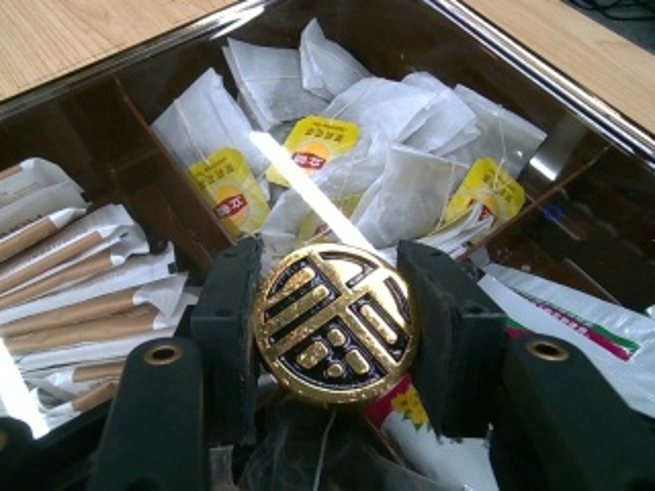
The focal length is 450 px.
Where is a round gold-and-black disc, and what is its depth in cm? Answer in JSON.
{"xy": [334, 318], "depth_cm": 8.4}
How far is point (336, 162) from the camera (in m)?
0.146
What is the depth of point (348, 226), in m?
0.146
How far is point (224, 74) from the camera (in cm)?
18.3
